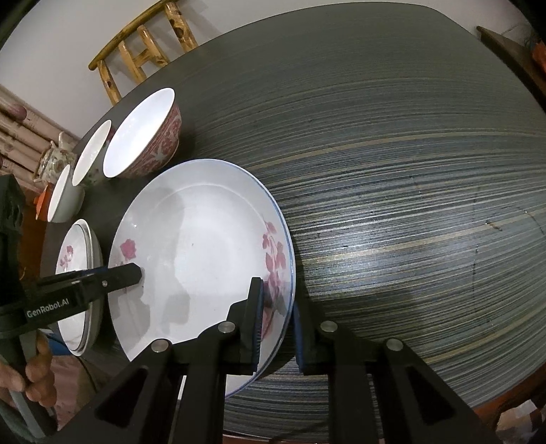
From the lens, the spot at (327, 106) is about 6.7 inches away.
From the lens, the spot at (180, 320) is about 5.7 inches away.
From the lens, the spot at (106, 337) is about 6.9 inches away.
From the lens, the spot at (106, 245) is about 8.6 inches away.
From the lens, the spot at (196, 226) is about 6.4 inches away.
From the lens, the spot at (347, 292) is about 4.8 inches away.
